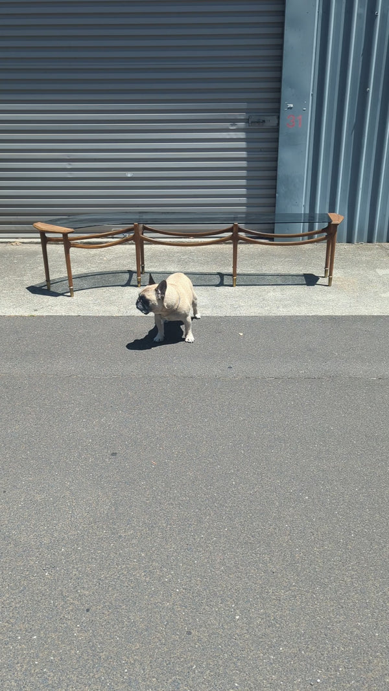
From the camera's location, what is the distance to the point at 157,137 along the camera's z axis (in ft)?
31.8

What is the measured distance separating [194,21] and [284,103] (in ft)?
5.86

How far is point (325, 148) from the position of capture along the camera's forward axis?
9.40 m

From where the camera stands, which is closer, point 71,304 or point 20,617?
point 20,617

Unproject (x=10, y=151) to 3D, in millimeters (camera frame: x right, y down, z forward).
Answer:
(-2936, -3107, 9906)

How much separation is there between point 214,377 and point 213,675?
3016 mm

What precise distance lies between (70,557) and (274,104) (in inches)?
309

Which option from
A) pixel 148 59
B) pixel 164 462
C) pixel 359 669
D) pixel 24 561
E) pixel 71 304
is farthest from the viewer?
pixel 148 59

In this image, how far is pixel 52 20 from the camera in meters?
9.16

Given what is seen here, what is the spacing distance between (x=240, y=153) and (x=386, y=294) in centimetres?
351

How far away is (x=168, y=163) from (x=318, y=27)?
9.56ft

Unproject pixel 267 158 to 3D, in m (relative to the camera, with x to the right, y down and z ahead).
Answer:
(1.14, -2.91, 9.67)

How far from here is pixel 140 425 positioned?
480 centimetres

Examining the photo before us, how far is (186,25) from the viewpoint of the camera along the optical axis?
9.09m

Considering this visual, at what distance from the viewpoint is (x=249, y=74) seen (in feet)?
30.3

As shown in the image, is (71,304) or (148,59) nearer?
(71,304)

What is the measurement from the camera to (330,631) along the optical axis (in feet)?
9.93

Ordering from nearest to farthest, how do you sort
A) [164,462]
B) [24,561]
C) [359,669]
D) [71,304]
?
[359,669] → [24,561] → [164,462] → [71,304]

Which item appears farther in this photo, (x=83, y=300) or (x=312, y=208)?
(x=312, y=208)

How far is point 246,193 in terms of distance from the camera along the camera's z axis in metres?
9.91

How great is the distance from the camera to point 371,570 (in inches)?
133

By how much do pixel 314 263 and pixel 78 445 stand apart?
558 centimetres

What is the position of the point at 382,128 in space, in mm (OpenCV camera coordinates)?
(2819, -3262, 9312)
